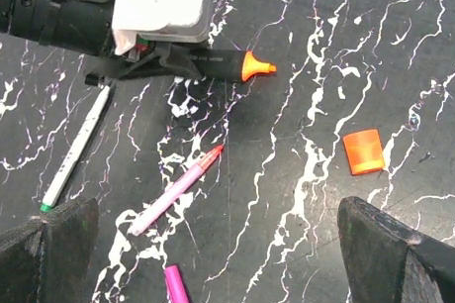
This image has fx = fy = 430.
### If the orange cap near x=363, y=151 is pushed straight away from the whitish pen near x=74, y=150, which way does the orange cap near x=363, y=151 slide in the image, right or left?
right

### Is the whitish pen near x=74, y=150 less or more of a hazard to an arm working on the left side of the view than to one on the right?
more

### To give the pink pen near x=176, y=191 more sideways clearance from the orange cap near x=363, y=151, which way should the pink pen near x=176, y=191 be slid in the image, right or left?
left

